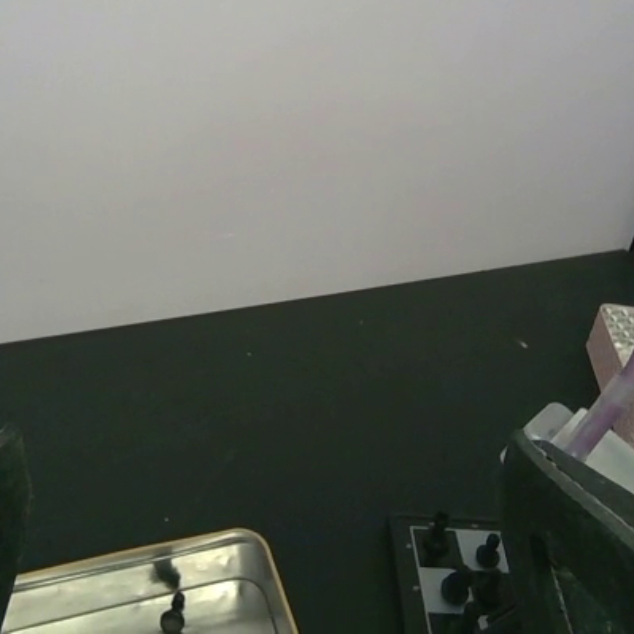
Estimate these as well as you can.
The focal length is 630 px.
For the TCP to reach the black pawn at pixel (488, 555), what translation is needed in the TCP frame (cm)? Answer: Right 15 centimeters, then down 29 centimeters, then forward 22 centimeters
